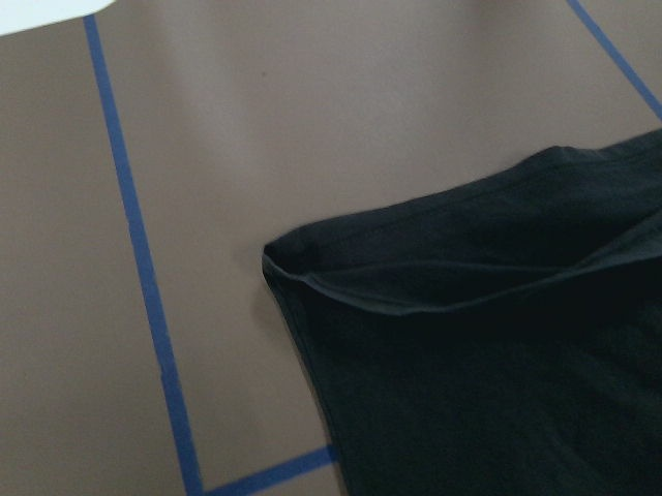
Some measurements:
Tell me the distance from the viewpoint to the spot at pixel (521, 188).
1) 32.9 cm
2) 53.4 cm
1
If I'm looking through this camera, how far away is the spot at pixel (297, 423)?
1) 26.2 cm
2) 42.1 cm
1
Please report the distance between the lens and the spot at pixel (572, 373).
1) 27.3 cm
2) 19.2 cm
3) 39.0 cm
1
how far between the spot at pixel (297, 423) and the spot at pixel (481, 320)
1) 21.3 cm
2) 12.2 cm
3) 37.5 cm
2
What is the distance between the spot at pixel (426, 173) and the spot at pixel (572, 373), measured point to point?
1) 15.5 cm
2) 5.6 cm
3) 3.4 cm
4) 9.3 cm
1
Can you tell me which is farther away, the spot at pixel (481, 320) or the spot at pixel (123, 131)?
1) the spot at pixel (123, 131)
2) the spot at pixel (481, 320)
1
